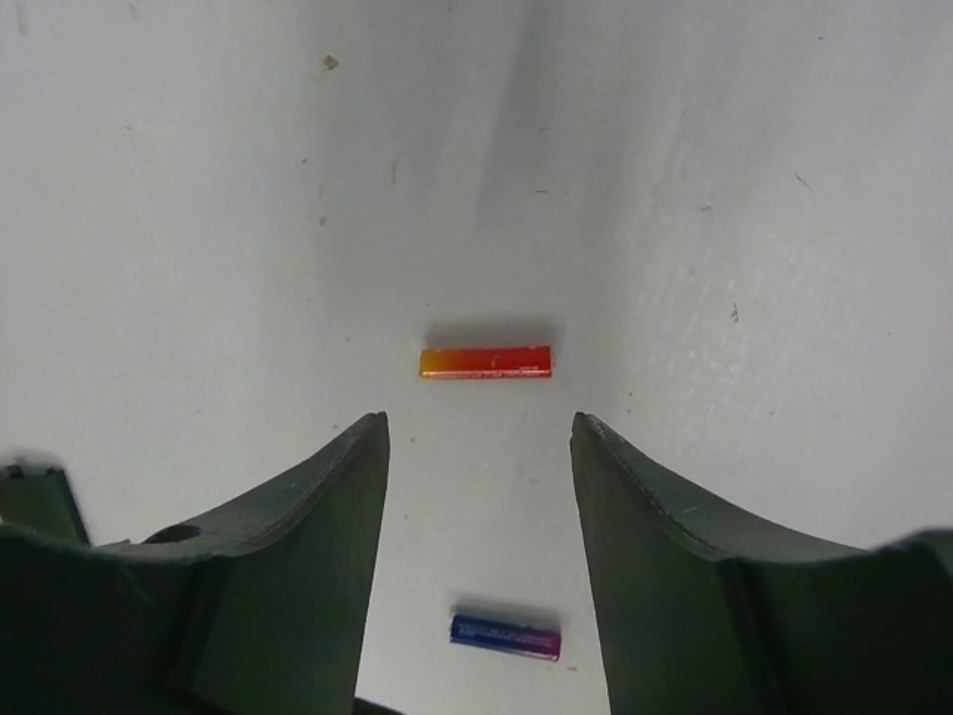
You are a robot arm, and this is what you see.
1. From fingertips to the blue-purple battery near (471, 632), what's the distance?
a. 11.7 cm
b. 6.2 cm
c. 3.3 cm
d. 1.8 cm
a
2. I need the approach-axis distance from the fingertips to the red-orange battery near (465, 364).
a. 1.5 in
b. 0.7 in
a
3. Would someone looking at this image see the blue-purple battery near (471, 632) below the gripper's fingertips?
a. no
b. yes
b
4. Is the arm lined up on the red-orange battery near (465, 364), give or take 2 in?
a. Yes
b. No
a
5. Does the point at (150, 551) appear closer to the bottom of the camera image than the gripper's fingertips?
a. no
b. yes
b
